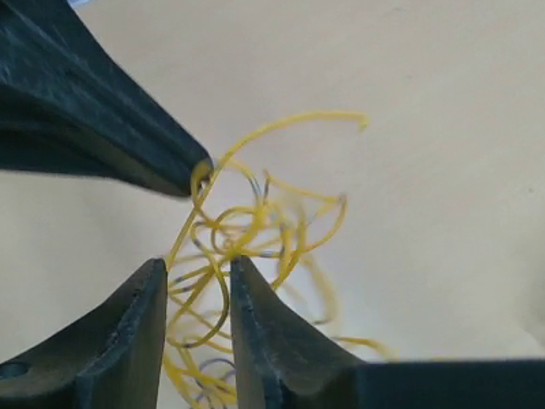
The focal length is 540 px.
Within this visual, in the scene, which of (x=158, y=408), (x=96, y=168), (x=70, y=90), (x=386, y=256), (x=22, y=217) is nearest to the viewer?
(x=70, y=90)

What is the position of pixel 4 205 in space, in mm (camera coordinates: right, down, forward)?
(-240, 1, 461)

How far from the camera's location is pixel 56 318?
412 millimetres

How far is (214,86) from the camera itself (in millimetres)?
497

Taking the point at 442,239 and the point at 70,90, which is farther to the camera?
the point at 442,239

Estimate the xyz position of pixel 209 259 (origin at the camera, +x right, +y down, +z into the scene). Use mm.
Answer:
(-49, 42, 411)

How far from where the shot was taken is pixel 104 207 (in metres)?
0.451

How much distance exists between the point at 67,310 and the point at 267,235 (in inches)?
6.68

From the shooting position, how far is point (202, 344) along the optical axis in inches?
15.46

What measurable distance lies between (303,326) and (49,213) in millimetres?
410

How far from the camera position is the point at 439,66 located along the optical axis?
0.485m

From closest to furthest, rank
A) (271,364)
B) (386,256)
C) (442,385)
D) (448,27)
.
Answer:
1. (442,385)
2. (271,364)
3. (386,256)
4. (448,27)

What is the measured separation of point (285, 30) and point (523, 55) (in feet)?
0.689

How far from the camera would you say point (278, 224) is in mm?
430

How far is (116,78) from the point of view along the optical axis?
0.136 m

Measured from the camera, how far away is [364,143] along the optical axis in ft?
1.497

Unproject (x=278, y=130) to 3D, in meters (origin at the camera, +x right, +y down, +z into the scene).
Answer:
(0.005, -0.064, 0.470)

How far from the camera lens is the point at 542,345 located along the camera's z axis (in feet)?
1.237

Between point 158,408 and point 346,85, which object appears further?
point 346,85

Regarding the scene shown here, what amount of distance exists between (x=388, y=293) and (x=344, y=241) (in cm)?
5.1

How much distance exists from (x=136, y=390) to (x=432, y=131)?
15.78 inches

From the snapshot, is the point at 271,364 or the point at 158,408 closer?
the point at 271,364

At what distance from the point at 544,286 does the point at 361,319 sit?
0.419 feet
